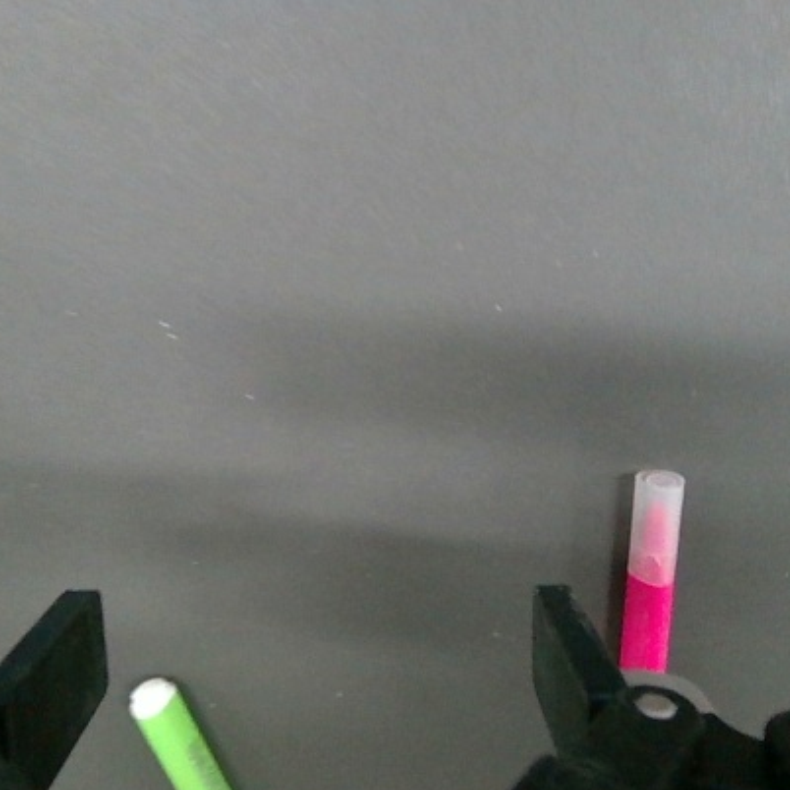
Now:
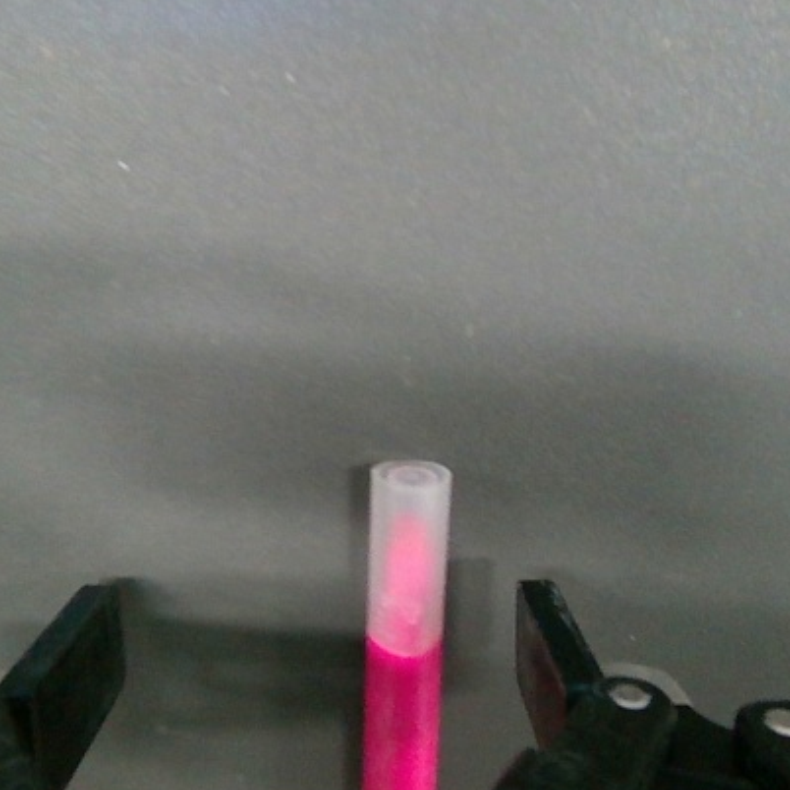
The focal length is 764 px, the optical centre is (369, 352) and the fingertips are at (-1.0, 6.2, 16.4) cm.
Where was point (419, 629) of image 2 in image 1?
[664, 571]
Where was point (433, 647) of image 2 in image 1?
[670, 582]
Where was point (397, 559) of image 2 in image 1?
[654, 530]
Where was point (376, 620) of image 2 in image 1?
[637, 565]
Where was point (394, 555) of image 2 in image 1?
[651, 528]
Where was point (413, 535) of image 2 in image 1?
[664, 517]
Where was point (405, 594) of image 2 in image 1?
[658, 550]
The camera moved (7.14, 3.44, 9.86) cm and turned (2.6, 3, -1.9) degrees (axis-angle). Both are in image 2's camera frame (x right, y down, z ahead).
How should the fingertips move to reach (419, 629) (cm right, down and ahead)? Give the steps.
Match in image 1: (664, 571)
Lens distortion: small
With the camera's turn undone = (664, 571) rotated by (-2.6, -3, 1.9) degrees = (615, 614)
Parallax in x = 615 − 419 = 196 px
Pixels from centre = 615 − 369 = 246 px
Depth = (focal length × move right − pixels from centre × move ahead) / parallax = (764 × 7.14 − 246 × 9.86) / 196 = (5454.96 − 2425.56) / 196 = 3029.4 / 196 = 15.5 cm
Right of the camera = (x − centre x) × depth / focal length = (419 − 369) × 15.5 / 764 = 1.0 cm
Down from the camera = (y − centre y) × depth / focal length = (629 − 352) × 15.5 / 764 = 5.6 cm
Offset = (right, down, depth) − fingertips = (1.0, 5.6, 15.5) − (-1.0, 6.2, 16.4) = (2.0, -0.6, -0.9) cm
Between the fingers? maybe
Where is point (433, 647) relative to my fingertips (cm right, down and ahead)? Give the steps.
Match in image 1: (670, 582)
Lens distortion: small
With the camera's turn undone = (670, 582) rotated by (-2.6, -3, 1.9) degrees = (621, 625)
Parallax in x = 621 − 433 = 188 px
Pixels from centre = 621 − 369 = 252 px
Depth = (focal length × move right − pixels from centre × move ahead) / parallax = (764 × 7.14 − 252 × 9.86) / 188 = (5454.96 − 2484.72) / 188 = 2970.24 / 188 = 15.8 cm
Right of the camera = (x − centre x) × depth / focal length = (433 − 369) × 15.8 / 764 = 1.3 cm
Down from the camera = (y − centre y) × depth / focal length = (647 − 352) × 15.8 / 764 = 6.1 cm
Offset = (right, down, depth) − fingertips = (1.3, 6.1, 15.8) − (-1.0, 6.2, 16.4) = (2.3, -0.1, -0.6) cm
Between the fingers? maybe
